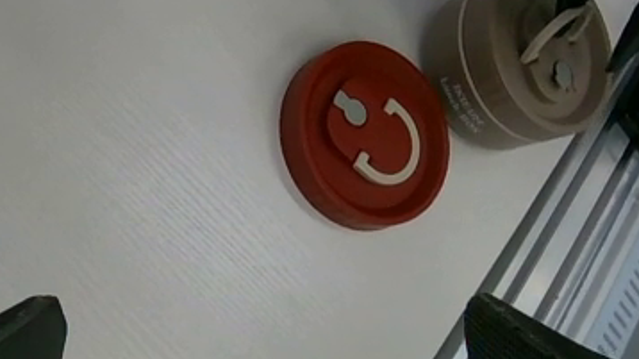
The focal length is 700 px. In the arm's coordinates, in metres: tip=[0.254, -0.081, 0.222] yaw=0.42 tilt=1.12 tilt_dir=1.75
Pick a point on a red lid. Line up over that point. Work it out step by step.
Red lid: pixel (365, 143)
Where the gripper would land: (67, 341)
Offset right in the image ≈ 0.167 m
Offset up in the image ≈ 0.118 m
Image right, in the arm's axes = (cos(yaw), sin(yaw)) = (cos(0.42), sin(0.42)) = (0.913, 0.408)
Image up, in the arm's axes = (-sin(yaw), cos(yaw)) = (-0.408, 0.913)
Move = offset right × image right + offset up × image up = 0.167 × (0.913, 0.408) + 0.118 × (-0.408, 0.913) = (0.104, 0.176) m
Target = tip + move = (0.254, -0.081) + (0.104, 0.176) = (0.358, 0.095) m
Length of the move = √(0.104² + 0.176²) = 0.204 m
Lined up to begin with (within 0.02 m)? 0.204 ≥ 0.02, so no
